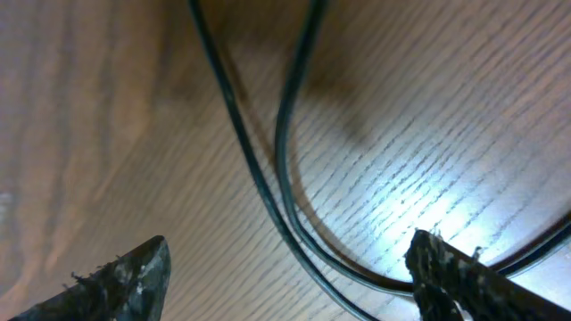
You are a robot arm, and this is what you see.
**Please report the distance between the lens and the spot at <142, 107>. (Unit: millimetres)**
134

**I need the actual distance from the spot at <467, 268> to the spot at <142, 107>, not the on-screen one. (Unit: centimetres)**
13.8

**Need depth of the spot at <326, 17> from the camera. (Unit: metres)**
0.110

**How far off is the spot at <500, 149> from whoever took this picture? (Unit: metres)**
0.119

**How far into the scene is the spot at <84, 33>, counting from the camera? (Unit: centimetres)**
12.6

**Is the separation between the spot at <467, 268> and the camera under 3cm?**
no

